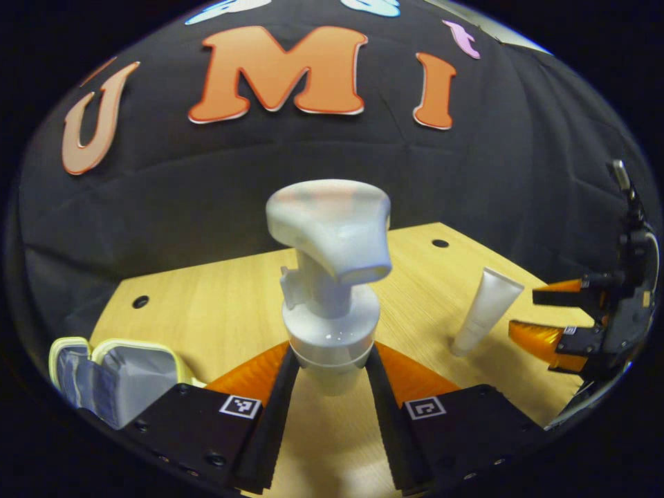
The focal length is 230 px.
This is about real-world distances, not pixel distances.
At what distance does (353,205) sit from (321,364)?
0.10m

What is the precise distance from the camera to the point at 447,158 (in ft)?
1.58

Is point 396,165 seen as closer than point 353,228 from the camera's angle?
No

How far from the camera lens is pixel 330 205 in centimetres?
7.2

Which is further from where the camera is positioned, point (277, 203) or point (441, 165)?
point (441, 165)

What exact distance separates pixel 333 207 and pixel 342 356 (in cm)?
8.0

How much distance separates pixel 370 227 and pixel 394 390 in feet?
0.28

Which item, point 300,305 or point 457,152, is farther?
point 457,152

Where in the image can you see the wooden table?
[216, 311]

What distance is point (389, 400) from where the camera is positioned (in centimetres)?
7.2

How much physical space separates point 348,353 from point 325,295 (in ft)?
0.13

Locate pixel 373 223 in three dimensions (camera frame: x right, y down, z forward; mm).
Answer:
(13, -9, 67)

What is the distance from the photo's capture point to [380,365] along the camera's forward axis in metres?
0.11

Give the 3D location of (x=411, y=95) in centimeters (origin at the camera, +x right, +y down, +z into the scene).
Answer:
(19.6, -43.3, 39.4)

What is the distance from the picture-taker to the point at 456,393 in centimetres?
6.1

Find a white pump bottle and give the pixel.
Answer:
(330, 277)

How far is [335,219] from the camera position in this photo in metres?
0.07

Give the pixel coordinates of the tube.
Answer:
(487, 311)

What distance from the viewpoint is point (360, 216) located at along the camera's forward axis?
0.07m

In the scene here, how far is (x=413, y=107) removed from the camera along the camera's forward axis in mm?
414
